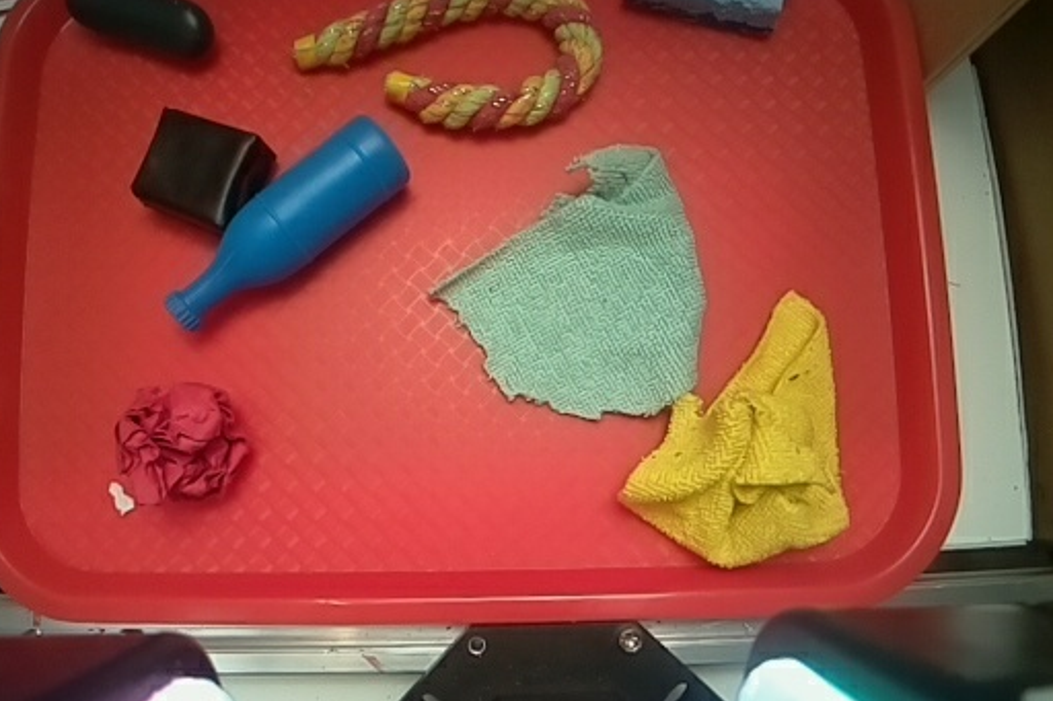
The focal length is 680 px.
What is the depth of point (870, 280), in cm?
27.5
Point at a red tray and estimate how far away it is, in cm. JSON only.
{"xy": [457, 525], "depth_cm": 27.6}
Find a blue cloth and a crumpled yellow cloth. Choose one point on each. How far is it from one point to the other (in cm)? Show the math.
Blue cloth: pixel (595, 292), depth ~ 27.1 cm
Crumpled yellow cloth: pixel (753, 443), depth ~ 24.4 cm
Offset in the image plane ~ 7.9 cm
Depth offset = 27.1 - 24.4 = 2.7 cm
Distance = sqrt(offset in the image plane**2 + depth offset**2) = sqrt(7.9**2 + 2.7**2) = 8.3 cm
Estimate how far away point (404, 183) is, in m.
0.276
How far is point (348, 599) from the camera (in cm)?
26.3
